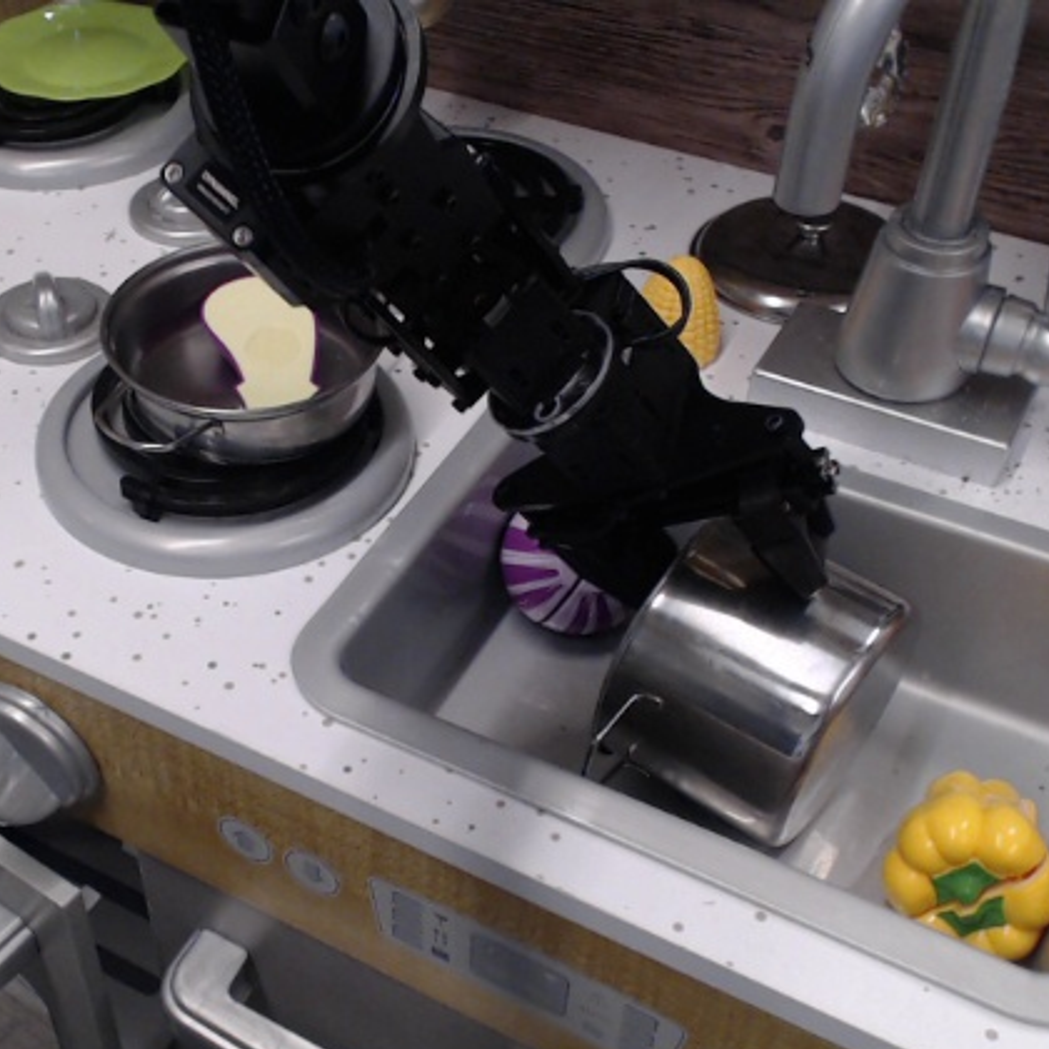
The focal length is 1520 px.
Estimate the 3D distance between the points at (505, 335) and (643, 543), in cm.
12.3
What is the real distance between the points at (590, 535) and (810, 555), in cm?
6.6
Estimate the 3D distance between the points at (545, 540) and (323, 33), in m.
0.225
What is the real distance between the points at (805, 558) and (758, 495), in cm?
2.9
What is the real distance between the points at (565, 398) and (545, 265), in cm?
3.5
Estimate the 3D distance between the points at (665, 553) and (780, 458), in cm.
7.9
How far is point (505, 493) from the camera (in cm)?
46.7
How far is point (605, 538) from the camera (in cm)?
47.0
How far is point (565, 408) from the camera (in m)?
0.399
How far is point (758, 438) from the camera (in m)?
0.413
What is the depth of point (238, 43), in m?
0.264
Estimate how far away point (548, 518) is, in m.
0.468
